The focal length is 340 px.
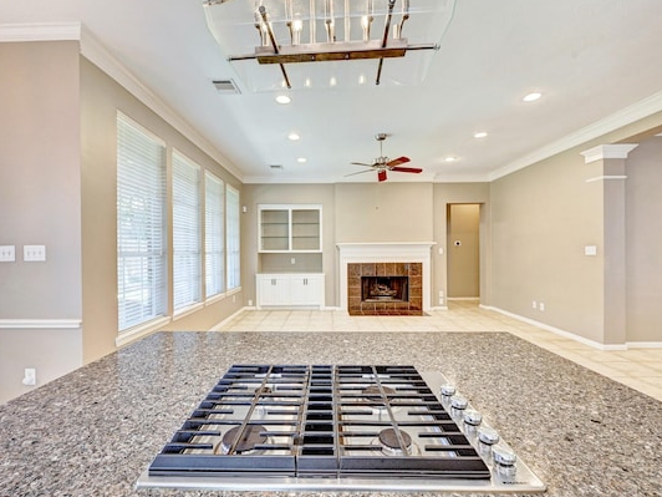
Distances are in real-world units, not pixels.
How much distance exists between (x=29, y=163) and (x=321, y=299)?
17.1 feet

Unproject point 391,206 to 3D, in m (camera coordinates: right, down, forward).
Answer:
(1.22, -0.86, 6.90)

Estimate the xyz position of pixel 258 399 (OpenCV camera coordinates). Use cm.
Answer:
(-17, 34, 76)

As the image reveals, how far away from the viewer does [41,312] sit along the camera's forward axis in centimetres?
232

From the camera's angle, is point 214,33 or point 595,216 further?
point 595,216

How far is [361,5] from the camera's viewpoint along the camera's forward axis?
4.02 feet

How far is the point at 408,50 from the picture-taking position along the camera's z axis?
1.30 m

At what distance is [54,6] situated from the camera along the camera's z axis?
209 cm

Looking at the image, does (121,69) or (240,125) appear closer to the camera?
(121,69)

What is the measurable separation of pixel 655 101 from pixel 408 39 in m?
3.70

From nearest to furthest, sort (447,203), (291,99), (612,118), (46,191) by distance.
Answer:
(46,191) → (291,99) → (612,118) → (447,203)

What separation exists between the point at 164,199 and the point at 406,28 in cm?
310

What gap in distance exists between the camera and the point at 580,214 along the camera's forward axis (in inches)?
178

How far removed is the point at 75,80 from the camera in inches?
91.9

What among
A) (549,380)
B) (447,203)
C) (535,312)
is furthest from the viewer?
(447,203)

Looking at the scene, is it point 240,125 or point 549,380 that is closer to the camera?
point 549,380

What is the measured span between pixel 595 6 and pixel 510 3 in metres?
0.55

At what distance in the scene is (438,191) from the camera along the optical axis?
23.3 feet

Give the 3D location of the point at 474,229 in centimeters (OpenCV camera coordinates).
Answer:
(362, -47, 864)

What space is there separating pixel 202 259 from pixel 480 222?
5621mm

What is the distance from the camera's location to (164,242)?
3.58 m

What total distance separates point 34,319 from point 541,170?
637 centimetres

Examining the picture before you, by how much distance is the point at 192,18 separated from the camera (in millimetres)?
2176
